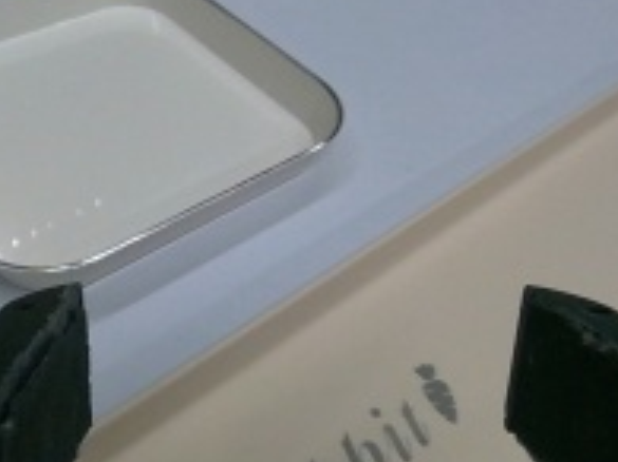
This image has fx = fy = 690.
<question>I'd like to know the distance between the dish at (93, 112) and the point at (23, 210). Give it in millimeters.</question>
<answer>61 millimeters</answer>
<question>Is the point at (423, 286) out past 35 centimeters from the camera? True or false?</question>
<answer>false</answer>
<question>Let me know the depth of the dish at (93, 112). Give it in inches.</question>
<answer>11 inches</answer>
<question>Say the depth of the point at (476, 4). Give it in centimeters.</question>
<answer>40 centimeters</answer>
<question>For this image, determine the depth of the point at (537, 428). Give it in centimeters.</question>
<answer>10 centimeters</answer>
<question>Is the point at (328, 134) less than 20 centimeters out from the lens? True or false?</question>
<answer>false</answer>
